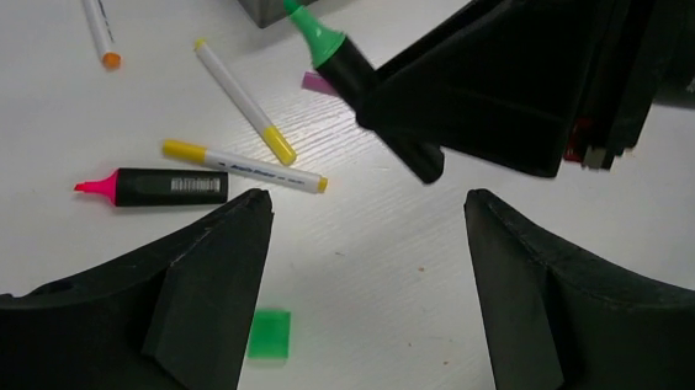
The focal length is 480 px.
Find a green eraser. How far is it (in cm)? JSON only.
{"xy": [268, 343], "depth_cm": 32.2}
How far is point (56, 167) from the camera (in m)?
0.330
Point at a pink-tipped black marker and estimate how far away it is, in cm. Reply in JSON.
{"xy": [131, 187], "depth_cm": 32.3}
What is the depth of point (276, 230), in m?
0.354
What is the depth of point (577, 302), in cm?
6.4
